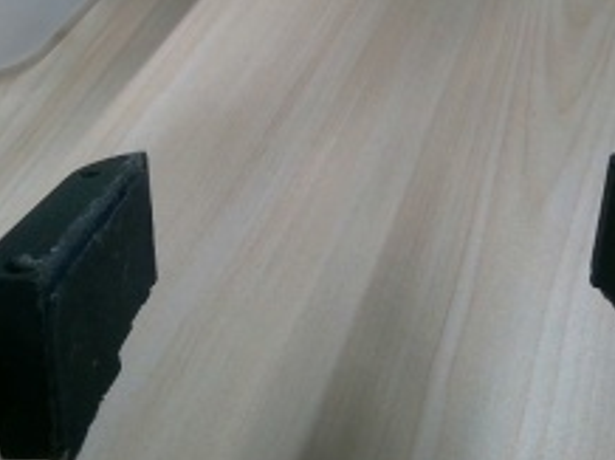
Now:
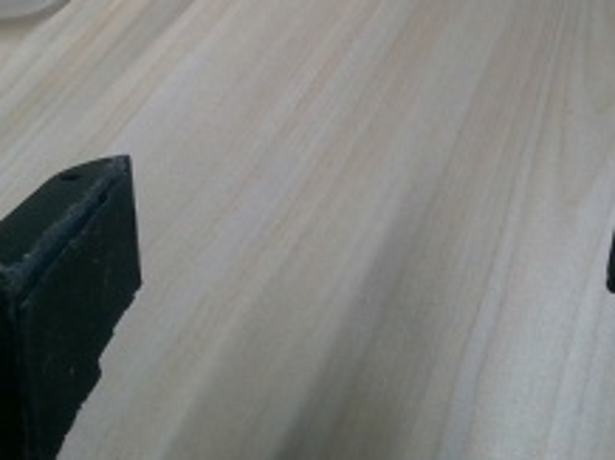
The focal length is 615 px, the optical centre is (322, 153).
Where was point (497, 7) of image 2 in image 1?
[458, 18]
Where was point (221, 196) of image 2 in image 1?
[197, 223]
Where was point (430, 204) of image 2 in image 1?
[398, 215]
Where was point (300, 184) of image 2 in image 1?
[272, 206]
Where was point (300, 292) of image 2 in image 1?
[275, 308]
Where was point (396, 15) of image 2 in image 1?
[359, 35]
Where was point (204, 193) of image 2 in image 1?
[181, 222]
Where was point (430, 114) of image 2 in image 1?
[395, 128]
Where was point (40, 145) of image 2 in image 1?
[26, 190]
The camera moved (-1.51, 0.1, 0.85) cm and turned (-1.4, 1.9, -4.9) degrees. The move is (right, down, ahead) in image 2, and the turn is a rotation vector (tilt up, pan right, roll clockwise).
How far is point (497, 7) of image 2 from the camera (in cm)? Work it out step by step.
Match in image 1: (458, 18)
Lens distortion: small
With the camera's turn undone = (458, 18) rotated by (1.4, -1.9, 4.9) degrees = (449, 14)
Shift in x = 449 - 497 = -48 px
Pixels from centre = 449 - 322 = 127 px
Depth = (focal length * move right - pixels from centre * move ahead) / shift = (615 * (-1.51) - 127 * 0.85) / (-48) = (-928.65 - 107.95) / (-48) = -1036.6 / (-48) = 21.6 cm
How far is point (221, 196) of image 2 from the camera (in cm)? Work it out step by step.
Match in image 1: (197, 223)
Lens distortion: small
With the camera's turn undone = (197, 223) rotated by (1.4, -1.9, 4.9) degrees = (171, 196)
Shift in x = 171 - 221 = -50 px
Pixels from centre = 171 - 322 = -151 px
Depth = (focal length * move right - pixels from centre * move ahead) / shift = (615 * (-1.51) - (-151) * 0.85) / (-50) = (-928.65 - (-128.35)) / (-50) = -800.3 / (-50) = 16.0 cm
